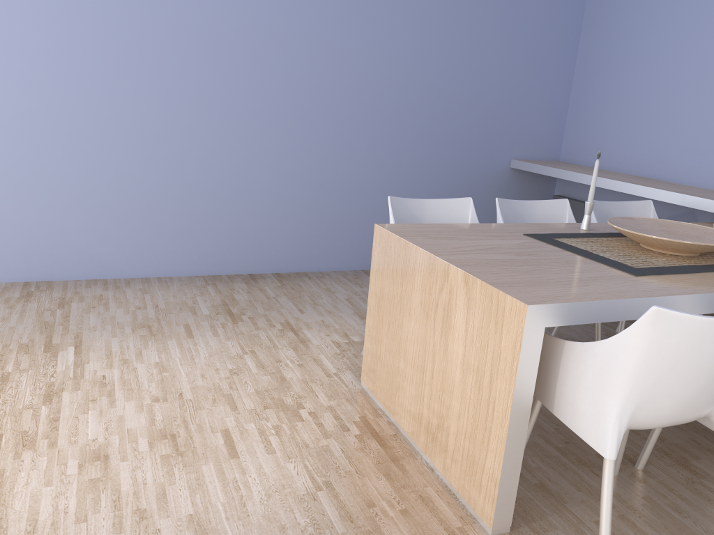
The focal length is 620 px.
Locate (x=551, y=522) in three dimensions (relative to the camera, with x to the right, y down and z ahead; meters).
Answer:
(0.60, 0.78, 1.90)

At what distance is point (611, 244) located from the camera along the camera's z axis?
8.07ft

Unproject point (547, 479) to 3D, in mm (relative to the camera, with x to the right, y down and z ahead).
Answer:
(650, 726, 2114)

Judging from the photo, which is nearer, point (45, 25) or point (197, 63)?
point (45, 25)

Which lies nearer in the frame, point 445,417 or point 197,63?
point 445,417

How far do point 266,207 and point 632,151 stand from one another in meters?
2.51

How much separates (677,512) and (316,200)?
9.35 ft

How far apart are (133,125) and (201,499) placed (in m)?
2.49

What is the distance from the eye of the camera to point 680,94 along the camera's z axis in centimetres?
385

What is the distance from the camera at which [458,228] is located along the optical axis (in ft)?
8.38

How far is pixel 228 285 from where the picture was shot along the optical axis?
3.88 m

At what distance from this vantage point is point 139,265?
12.7 ft

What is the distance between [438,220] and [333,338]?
820mm

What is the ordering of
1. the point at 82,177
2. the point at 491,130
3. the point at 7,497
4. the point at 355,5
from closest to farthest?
the point at 7,497
the point at 82,177
the point at 355,5
the point at 491,130

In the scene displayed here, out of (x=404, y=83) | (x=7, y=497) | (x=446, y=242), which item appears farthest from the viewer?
(x=404, y=83)

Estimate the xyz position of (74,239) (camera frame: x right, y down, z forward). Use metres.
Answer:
(-1.69, -0.17, 3.69)

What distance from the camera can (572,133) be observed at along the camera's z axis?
186 inches

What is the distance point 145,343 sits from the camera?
2943mm

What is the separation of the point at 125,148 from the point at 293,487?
2496 mm

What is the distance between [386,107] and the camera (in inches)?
166

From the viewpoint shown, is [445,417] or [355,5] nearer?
[445,417]

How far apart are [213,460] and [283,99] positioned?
8.29 ft

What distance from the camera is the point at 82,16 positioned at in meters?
3.39
